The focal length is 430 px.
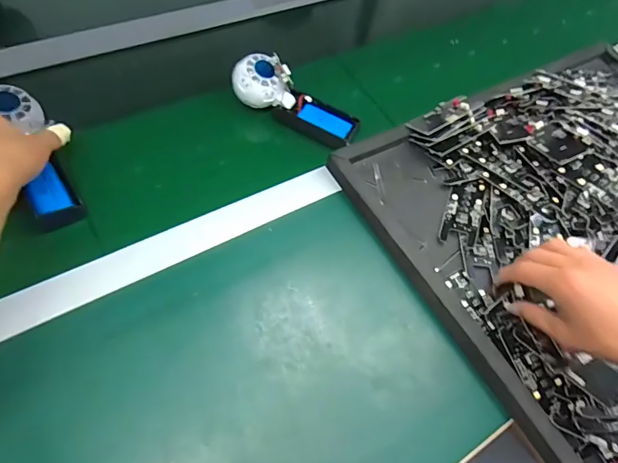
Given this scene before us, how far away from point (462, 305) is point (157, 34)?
2.024 feet

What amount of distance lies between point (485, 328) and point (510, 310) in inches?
1.17

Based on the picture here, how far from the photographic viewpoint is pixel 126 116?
58.4 centimetres

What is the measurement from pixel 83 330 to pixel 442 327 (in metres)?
0.342

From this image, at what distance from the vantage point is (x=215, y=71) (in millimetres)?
649

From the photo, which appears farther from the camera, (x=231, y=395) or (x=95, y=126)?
(x=95, y=126)

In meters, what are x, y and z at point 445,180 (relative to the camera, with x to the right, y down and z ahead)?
(0.166, -0.063, 0.524)

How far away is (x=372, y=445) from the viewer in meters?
0.389

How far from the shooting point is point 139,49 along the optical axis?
674 mm

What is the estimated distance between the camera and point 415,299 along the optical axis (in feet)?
1.502

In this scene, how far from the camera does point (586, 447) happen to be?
0.391 metres

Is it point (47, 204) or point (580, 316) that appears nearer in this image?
point (580, 316)

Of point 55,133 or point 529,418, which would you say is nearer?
point 529,418

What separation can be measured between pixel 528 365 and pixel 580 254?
11.7 centimetres

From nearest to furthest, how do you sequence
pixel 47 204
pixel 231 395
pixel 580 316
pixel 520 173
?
1. pixel 580 316
2. pixel 231 395
3. pixel 47 204
4. pixel 520 173

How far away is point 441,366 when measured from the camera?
0.431m

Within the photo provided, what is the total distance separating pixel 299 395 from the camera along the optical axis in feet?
1.313

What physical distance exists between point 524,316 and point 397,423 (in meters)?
0.155

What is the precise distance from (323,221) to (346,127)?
13.6cm

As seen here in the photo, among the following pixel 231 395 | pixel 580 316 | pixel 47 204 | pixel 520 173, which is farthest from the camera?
pixel 520 173

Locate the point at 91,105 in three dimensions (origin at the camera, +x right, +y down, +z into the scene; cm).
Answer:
(-29.3, -16.9, 57.9)

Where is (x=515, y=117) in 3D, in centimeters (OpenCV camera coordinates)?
(26.9, -14.8, 56.0)

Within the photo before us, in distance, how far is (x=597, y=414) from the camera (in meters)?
0.390
